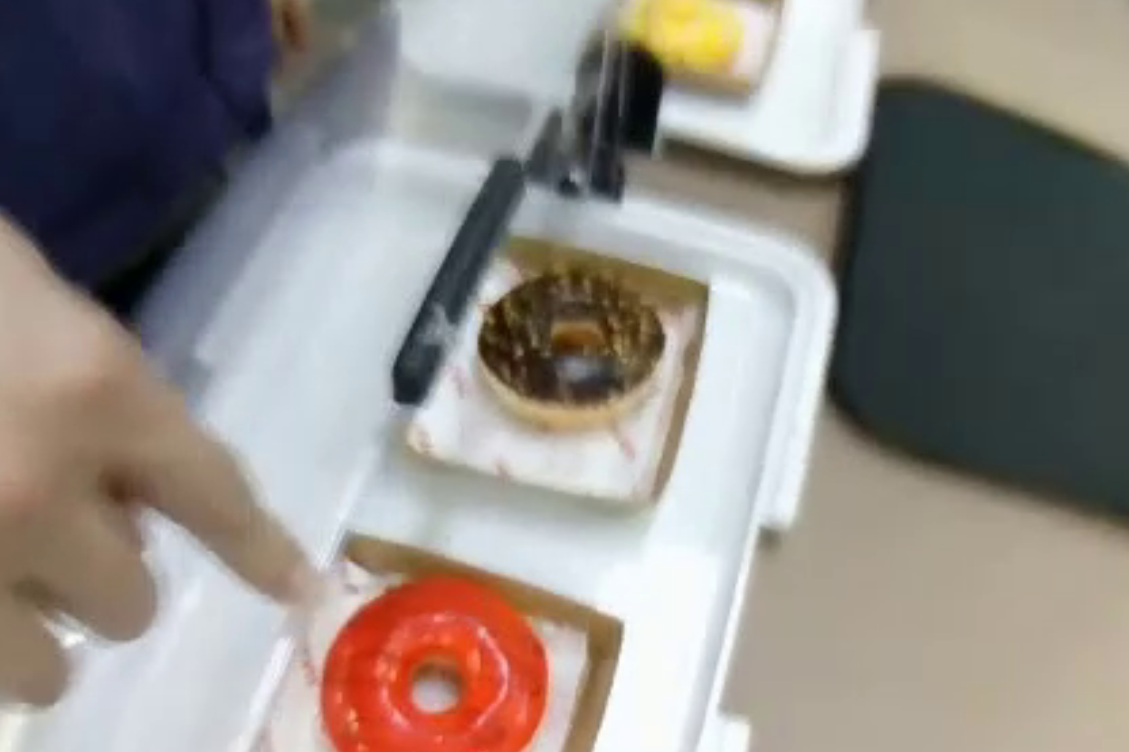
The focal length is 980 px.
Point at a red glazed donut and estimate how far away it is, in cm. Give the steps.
Pixel: (451, 628)
Edge pixels: (321, 686), (546, 686)
Apparent size = 546 - 321 = 225 px
Physical size ≈ 9.0 cm
Distance = focal length · physical size / apparent size = 980 · 9.0 / 225 = 39.2 cm
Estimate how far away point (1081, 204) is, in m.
0.60
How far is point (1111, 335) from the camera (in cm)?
54.1
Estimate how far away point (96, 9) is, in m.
0.46
